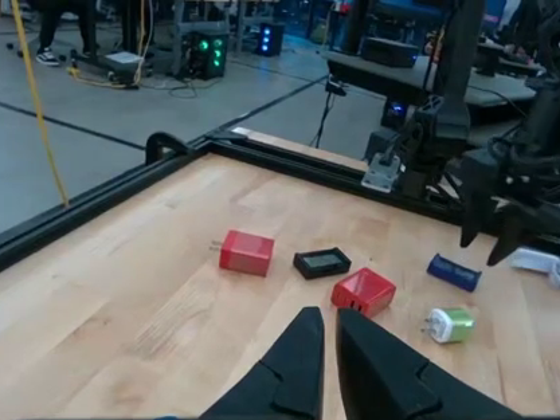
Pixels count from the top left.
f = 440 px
For a two-finger grasp, how wide is the red block seen at (246, 250) in mm? A rough figure will do. Format: JSON
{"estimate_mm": 55}
